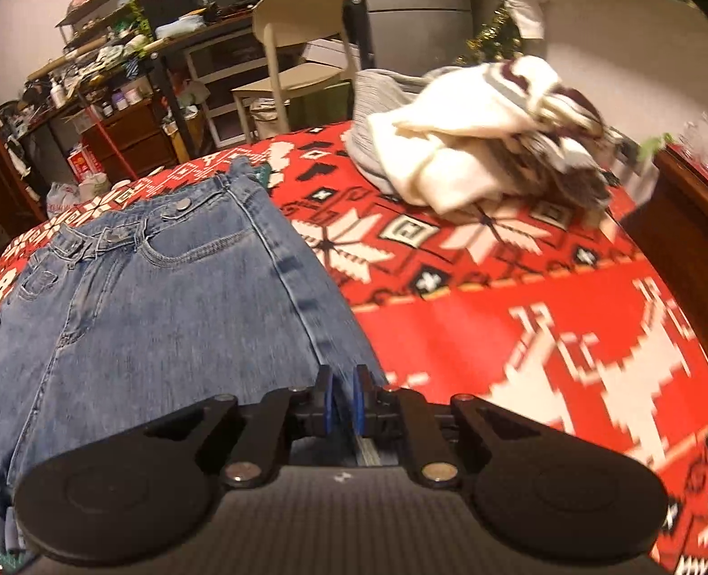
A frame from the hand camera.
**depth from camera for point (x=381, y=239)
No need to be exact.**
25 cm.

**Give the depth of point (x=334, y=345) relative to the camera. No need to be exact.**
18 cm.

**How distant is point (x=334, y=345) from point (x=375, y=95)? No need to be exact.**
27 cm.

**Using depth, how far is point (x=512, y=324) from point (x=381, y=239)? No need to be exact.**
11 cm.

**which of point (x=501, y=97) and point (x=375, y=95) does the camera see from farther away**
Point (x=375, y=95).

